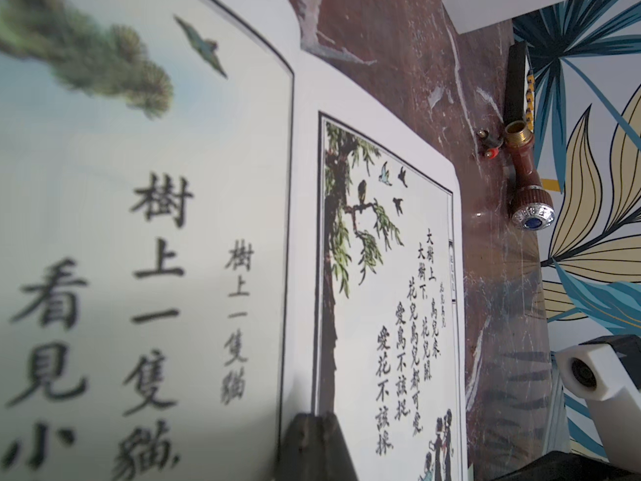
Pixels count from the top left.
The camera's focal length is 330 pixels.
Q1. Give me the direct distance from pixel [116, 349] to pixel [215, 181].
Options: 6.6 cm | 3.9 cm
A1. 3.9 cm

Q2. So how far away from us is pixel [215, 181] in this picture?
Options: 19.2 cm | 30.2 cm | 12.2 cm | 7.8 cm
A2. 7.8 cm

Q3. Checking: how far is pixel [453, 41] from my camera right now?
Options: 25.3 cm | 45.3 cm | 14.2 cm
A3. 25.3 cm

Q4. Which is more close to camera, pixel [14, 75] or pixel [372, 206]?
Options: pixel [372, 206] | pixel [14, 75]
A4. pixel [14, 75]

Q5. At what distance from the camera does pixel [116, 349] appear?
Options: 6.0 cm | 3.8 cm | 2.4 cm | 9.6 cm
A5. 6.0 cm

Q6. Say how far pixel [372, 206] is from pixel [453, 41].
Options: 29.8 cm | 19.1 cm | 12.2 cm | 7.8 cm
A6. 19.1 cm

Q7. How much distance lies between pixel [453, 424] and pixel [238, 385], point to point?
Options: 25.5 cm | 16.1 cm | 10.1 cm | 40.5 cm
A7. 16.1 cm

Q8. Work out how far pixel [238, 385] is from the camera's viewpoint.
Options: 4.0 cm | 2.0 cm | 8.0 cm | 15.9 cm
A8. 8.0 cm

